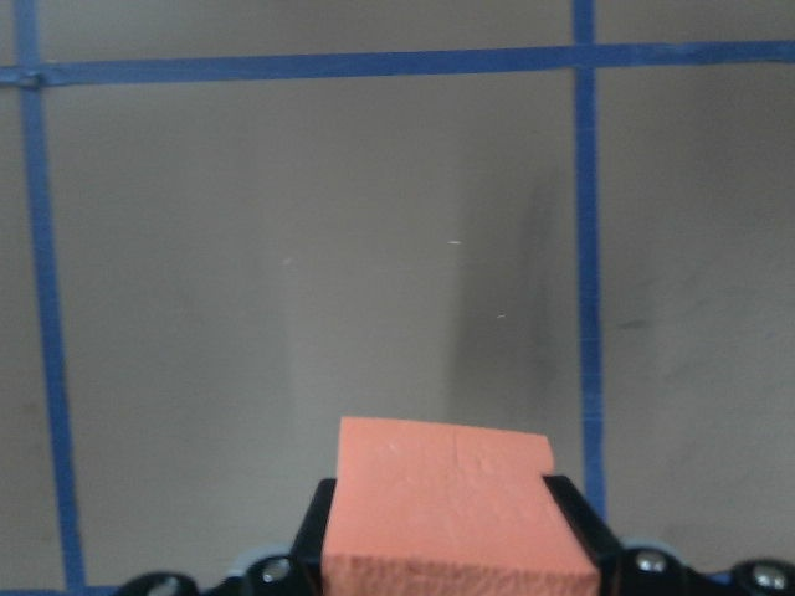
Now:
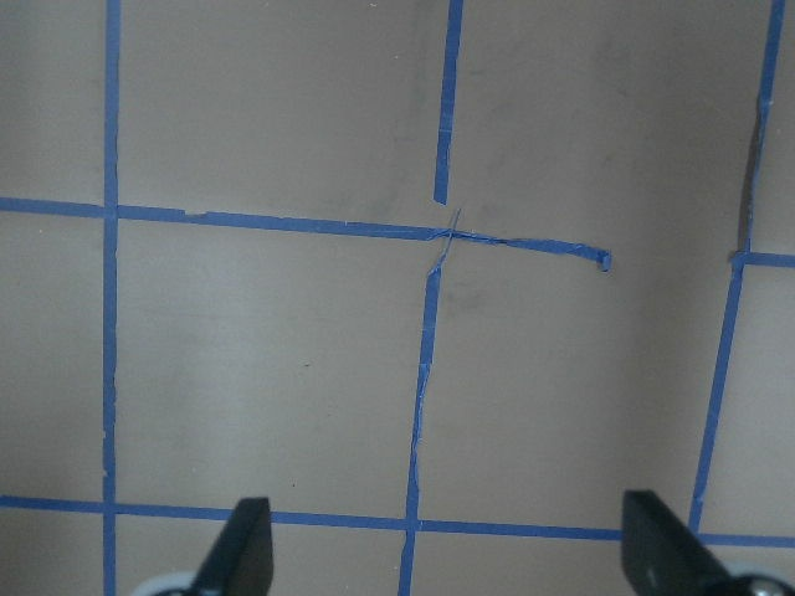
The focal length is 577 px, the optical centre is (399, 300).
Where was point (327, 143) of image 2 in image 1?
hidden
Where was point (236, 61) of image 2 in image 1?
[247, 349]
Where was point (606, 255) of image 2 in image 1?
out of view
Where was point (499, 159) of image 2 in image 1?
[681, 451]
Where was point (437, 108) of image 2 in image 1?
[574, 384]
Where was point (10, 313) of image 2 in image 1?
out of view
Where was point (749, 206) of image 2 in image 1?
out of view
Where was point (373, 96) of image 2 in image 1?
[468, 377]
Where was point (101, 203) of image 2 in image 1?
[55, 582]
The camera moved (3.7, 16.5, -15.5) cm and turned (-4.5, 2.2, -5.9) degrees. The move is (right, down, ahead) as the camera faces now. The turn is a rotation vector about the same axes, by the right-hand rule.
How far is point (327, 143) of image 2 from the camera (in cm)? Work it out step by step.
Same point in image 1: hidden, so can't triangulate
Depth ≈ 42.4 cm
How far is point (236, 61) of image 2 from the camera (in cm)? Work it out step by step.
Same point in image 1: (247, 349)
Lens distortion: small
Without the rotation = (247, 349) rotated by (4.5, -2.2, 5.9) degrees = (222, 287)
Parallax in y = 287 - 61 = 226 px
Pixels from centre = 287 - 300 = -13 px
Depth = (focal length · move down - pixels from centre · move ahead) / parallax = (577 · 16.5 - (-13) · (-15.5)) / 226 = (9520.5 - 201.5) / 226 = 9319 / 226 = 41.2 cm
